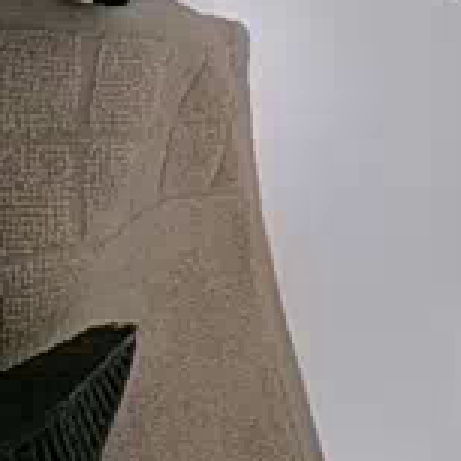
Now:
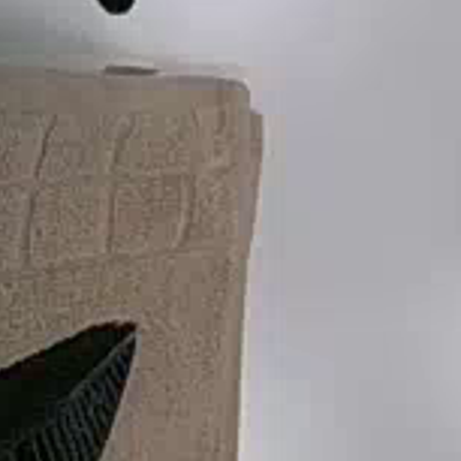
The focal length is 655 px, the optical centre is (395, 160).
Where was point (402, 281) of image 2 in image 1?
[432, 273]
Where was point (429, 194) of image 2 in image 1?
[430, 182]
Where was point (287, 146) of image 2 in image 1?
[268, 156]
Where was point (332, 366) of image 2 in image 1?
[388, 371]
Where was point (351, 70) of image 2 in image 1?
[309, 76]
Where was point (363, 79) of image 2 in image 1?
[324, 83]
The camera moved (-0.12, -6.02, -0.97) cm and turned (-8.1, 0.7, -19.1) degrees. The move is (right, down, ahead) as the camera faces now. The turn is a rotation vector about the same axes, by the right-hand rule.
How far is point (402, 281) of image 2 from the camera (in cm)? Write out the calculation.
In image 1: (432, 273)
Lens distortion: small
With the camera's turn undone = (432, 273) rotated by (8.1, -0.7, 19.1) degrees = (400, 185)
Parallax in y = 185 - 281 = -96 px
Pixels from centre = 185 - 160 = 25 px
Depth = (focal length × move down - pixels from centre × move ahead) / parallax = (655 × (-6.02) - 25 × (-0.97)) / (-96) = (-3943.1 - (-24.25)) / (-96) = -3918.85 / (-96) = 40.8 cm
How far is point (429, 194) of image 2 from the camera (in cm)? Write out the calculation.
In image 1: (430, 182)
Lens distortion: small
With the camera's turn undone = (430, 182) rotated by (8.1, -0.7, 19.1) degrees = (428, 100)
Parallax in y = 100 - 194 = -94 px
Pixels from centre = 100 - 160 = -60 px
Depth = (focal length × move down - pixels from centre × move ahead) / parallax = (655 × (-6.02) - (-60) × (-0.97)) / (-94) = (-3943.1 - 58.2) / (-94) = -4001.3 / (-94) = 42.6 cm
